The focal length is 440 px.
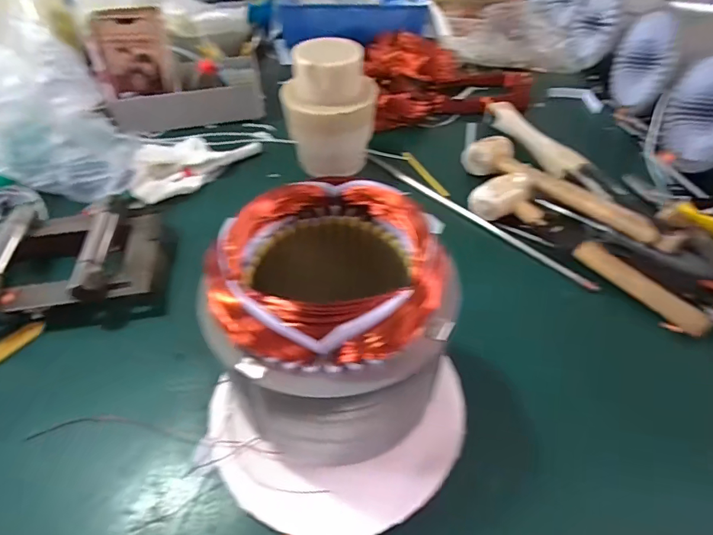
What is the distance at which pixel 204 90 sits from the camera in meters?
0.663

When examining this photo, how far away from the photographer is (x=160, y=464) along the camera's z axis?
1.343 ft

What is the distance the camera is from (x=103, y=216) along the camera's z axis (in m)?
0.466

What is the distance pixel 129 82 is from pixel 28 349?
0.409 metres

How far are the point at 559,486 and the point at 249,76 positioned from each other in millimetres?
659

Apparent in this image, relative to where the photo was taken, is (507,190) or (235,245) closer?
(235,245)

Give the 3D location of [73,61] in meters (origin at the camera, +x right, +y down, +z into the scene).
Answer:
(-0.304, -0.221, 0.469)

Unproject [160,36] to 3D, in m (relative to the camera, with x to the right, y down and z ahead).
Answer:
(-0.288, -0.341, 0.643)

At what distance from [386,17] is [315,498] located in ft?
2.755

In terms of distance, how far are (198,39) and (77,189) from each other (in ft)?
0.985

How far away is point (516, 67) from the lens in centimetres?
83.1

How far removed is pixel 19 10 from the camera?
0.607m

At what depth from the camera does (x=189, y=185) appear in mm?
571

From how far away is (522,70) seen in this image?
0.823 metres

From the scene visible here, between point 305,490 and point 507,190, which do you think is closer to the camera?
point 305,490

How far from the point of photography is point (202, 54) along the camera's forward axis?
2.215 feet

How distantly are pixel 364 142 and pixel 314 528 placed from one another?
44.9cm

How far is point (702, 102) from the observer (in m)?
0.585

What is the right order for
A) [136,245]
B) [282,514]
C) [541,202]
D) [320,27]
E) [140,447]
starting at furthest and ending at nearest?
[320,27], [541,202], [136,245], [140,447], [282,514]

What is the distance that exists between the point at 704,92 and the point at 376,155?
1.455ft

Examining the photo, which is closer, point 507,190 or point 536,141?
point 507,190

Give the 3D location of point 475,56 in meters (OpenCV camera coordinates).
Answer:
(0.224, -0.397, 0.821)

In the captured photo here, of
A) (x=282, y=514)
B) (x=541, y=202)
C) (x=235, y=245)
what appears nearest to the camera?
(x=235, y=245)
